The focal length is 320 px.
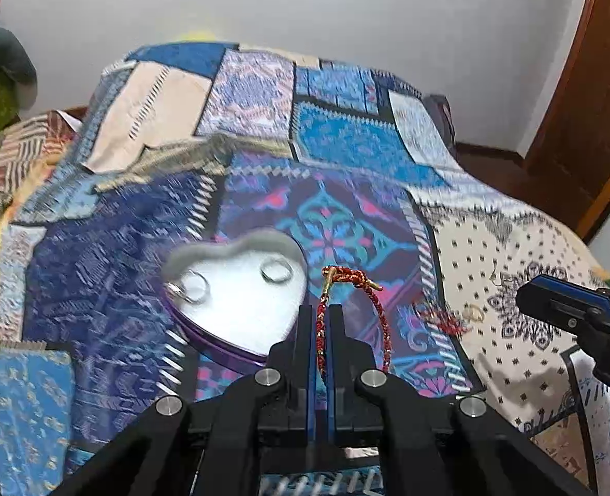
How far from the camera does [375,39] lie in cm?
122.3

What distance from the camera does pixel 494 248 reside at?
1.004 feet

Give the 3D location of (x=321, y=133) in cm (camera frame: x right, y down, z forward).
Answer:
(2.9, -20.9, 55.7)

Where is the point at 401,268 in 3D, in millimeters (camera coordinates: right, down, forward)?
(82, 18, 262)

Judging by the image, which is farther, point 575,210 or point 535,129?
point 535,129

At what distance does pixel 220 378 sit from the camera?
7.06 inches

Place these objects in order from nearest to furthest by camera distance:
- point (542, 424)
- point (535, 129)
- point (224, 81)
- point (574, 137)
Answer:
point (542, 424)
point (224, 81)
point (574, 137)
point (535, 129)

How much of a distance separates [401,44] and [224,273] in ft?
5.005

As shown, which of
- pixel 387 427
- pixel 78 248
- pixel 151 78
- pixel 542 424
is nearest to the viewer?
pixel 387 427

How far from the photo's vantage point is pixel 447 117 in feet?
4.542

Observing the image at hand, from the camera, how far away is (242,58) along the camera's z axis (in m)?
0.621

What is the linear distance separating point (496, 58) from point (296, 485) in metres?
1.994

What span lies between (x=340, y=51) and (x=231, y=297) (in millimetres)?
1423

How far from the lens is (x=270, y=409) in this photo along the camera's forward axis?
0.073 m

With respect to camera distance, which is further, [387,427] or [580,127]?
[580,127]

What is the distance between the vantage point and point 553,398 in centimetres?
18.0

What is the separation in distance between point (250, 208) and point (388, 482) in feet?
0.798

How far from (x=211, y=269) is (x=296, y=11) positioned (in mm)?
1340

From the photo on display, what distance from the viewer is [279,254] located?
22.6cm

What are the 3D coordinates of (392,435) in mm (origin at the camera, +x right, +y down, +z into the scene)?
(19, 42, 60)

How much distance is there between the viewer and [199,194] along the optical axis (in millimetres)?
279

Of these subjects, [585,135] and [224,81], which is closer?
[224,81]

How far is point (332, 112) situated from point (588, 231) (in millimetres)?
1093
